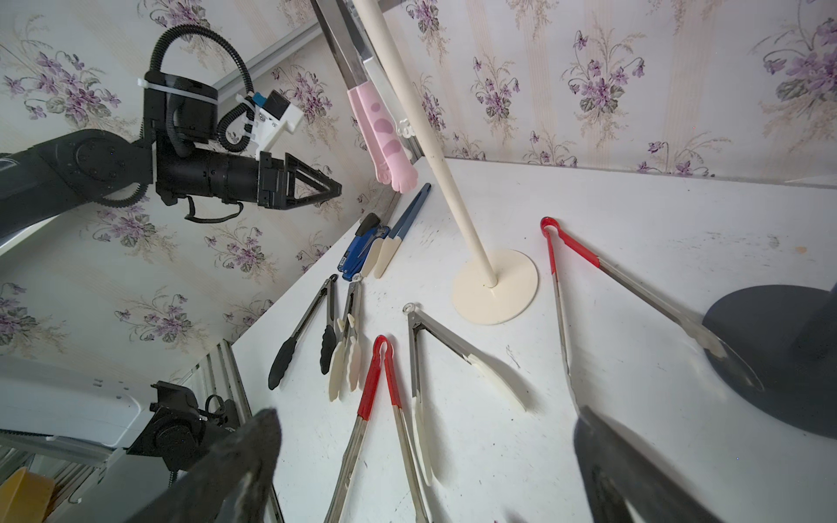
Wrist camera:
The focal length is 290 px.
Measured along the approach axis, the fingertips are short of the dark rack at x=770, y=316 by 18.1 cm.
Measured sideways from the fingers, the position of the dark rack at x=770, y=316 is 34.9 cm right.
